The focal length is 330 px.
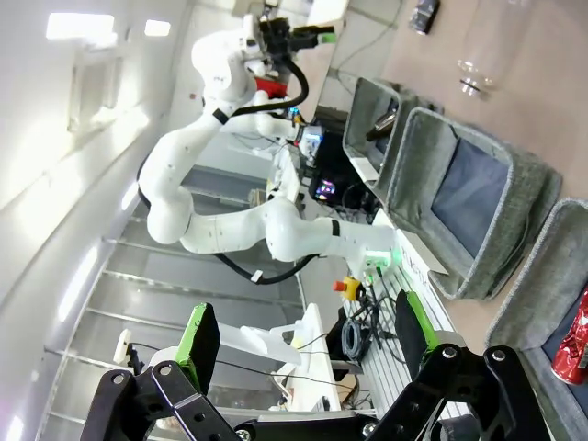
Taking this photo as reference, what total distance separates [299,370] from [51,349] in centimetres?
260.9

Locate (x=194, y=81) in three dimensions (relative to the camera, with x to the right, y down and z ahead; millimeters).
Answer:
(-1679, -2472, 5162)

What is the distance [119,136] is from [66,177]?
4.158ft

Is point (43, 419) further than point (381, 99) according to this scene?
Yes

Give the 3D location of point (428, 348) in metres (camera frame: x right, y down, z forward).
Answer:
(0.046, 0.041, 0.103)

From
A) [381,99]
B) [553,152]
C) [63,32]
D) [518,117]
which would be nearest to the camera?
[553,152]

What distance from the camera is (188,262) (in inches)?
162.72

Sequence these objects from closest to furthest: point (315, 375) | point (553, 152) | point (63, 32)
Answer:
point (553, 152) < point (315, 375) < point (63, 32)

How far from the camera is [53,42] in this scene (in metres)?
1.693

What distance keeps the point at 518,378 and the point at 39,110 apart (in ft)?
8.888

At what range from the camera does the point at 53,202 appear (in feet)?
7.533

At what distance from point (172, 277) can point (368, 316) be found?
3273 millimetres

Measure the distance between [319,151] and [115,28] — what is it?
8.081 feet

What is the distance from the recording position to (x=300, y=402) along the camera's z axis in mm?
1170

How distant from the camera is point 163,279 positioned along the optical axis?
375.5cm

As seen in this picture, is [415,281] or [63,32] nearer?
[415,281]

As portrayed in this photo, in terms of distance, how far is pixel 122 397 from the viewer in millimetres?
83

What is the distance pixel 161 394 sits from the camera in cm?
8.9

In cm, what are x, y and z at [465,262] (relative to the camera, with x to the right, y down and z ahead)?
(28.8, 5.8, 51.3)

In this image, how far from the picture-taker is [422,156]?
2.010ft

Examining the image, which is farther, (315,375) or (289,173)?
(289,173)

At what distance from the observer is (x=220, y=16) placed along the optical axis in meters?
4.614

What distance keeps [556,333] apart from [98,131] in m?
3.677
